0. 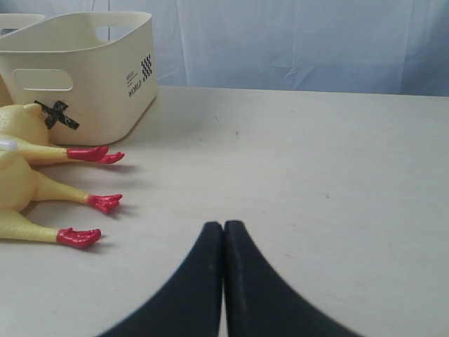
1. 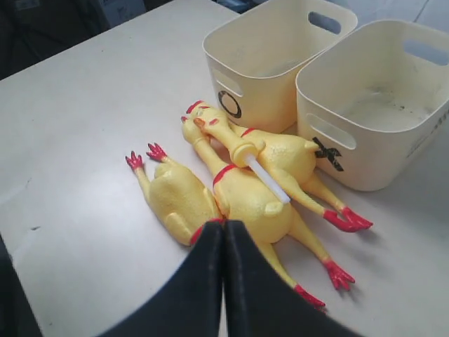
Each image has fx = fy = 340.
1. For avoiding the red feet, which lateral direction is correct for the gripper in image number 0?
Right
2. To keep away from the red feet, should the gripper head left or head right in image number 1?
Left
